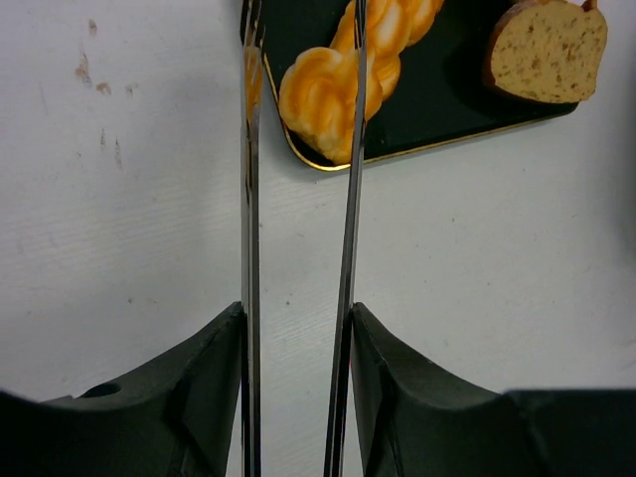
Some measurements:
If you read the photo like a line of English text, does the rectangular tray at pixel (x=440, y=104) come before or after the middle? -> after
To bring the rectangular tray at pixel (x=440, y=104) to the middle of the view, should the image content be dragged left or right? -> left
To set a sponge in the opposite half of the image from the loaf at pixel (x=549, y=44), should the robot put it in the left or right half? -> left
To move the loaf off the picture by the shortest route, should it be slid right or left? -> right
